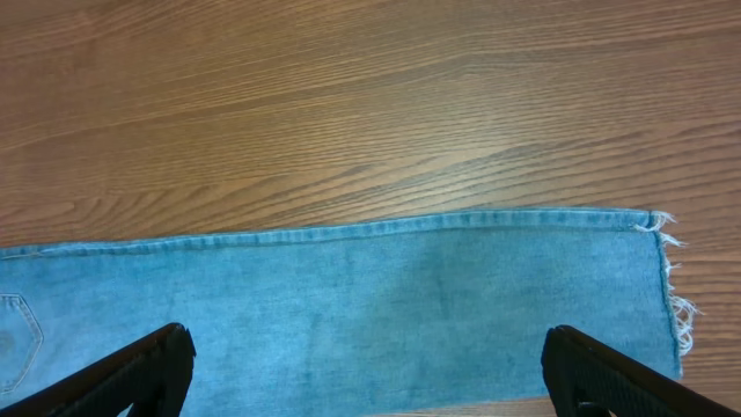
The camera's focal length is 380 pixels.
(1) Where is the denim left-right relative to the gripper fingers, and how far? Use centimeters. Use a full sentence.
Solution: The lateral shift required before the jaws line up with the denim is 1.6 cm to the right.
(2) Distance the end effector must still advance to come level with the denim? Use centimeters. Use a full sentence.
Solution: The forward distance from the fingertips along the approach axis to the denim is 22.5 cm.
